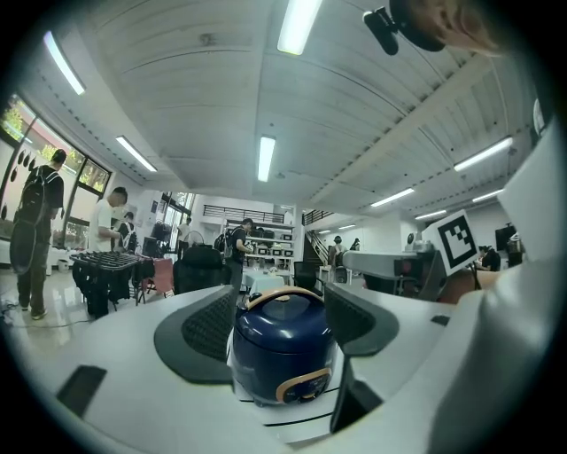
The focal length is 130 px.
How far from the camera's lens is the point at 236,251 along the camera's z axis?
2095 mm

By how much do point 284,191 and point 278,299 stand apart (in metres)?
3.72

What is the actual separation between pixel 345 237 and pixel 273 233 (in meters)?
3.15

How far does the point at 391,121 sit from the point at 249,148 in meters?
2.27

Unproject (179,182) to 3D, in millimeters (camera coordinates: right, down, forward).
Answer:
(-3017, -1179, 3301)

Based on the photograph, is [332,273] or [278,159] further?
[332,273]

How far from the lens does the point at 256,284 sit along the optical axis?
213.3cm

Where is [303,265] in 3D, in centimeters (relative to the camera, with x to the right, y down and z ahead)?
(46.3, 92.9, 275.8)

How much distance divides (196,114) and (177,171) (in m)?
1.88

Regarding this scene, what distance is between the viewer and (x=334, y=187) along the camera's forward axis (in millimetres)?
3072

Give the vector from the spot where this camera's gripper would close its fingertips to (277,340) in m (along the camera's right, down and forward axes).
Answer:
(-0.016, 0.189, 0.110)

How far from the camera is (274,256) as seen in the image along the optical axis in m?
3.36

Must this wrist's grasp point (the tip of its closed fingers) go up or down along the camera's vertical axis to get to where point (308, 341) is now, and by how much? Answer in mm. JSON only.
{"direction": "down", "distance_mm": 198}

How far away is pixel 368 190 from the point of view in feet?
10.43

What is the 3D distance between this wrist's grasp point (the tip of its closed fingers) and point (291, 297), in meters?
0.34

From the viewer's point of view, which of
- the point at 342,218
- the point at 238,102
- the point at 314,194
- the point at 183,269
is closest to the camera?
the point at 183,269

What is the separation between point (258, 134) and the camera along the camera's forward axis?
6.142ft

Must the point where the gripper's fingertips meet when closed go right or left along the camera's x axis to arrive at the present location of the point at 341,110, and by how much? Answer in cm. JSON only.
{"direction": "right", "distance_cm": 76.0}

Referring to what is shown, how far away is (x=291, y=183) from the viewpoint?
131.95 inches

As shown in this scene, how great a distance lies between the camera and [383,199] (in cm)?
279.4

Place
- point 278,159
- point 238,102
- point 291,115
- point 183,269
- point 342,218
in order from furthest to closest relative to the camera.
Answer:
point 342,218
point 278,159
point 291,115
point 238,102
point 183,269

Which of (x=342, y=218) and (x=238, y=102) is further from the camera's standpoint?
(x=342, y=218)

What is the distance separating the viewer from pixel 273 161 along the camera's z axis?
2.56m

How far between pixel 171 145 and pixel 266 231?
2864mm

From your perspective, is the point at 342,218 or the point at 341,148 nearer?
the point at 341,148

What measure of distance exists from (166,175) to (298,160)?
351.1 cm

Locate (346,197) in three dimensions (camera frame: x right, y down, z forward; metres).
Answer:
(1.968, -0.753, 3.777)
